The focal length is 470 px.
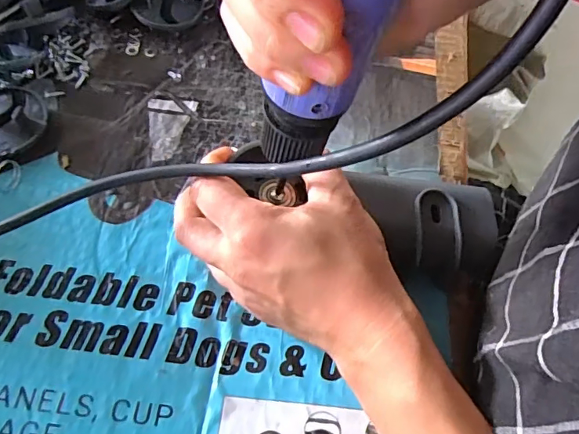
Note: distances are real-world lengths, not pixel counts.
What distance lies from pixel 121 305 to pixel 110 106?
15.3 centimetres

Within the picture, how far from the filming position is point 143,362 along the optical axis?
26.6cm

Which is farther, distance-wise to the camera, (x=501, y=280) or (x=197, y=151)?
(x=197, y=151)

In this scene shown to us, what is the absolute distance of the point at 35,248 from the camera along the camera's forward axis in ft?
0.965

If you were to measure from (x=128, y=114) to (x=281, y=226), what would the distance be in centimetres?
18.3

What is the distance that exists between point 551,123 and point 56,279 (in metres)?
0.923

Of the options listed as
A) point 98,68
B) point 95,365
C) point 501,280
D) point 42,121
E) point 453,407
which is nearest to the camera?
point 453,407

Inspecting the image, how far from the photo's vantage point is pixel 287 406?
25.8 cm

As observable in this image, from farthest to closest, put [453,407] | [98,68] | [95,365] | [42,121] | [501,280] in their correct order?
[98,68], [42,121], [95,365], [501,280], [453,407]

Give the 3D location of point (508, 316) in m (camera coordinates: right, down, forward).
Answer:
(0.096, 0.043, 0.207)

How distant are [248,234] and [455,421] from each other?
12.2 cm

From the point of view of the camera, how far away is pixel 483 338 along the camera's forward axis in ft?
0.757

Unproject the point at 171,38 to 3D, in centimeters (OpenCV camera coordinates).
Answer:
(-9.5, -14.3, 38.6)

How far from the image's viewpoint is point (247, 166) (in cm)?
23.1

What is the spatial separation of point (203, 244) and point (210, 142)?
4.68 inches

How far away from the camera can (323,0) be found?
13.1 cm

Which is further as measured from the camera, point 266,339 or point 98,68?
point 98,68

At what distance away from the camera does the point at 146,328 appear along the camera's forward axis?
0.276 m

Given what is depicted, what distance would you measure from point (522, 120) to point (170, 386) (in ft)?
3.106

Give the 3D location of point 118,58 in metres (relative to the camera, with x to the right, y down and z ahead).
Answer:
(-0.133, -0.123, 0.373)

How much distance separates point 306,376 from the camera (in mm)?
265

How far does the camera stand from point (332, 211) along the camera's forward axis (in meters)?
0.237

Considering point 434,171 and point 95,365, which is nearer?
point 95,365
